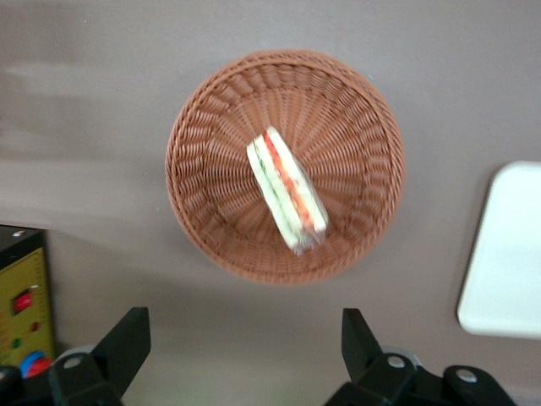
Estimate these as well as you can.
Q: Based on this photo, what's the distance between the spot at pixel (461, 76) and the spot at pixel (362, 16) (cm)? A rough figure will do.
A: 15
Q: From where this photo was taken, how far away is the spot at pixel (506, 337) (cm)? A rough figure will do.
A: 52
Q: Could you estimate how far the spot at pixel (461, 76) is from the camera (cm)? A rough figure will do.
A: 42
